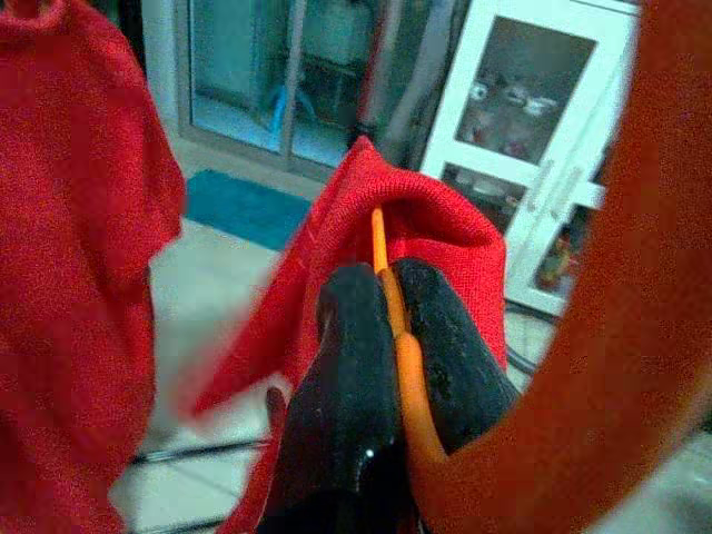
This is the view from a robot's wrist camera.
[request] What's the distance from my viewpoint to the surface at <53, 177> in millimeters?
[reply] 385 millimeters
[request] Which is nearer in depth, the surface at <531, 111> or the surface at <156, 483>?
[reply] The surface at <156, 483>
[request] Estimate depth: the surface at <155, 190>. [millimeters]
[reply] 521 millimeters
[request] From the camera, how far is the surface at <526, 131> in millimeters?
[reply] 1008 millimeters
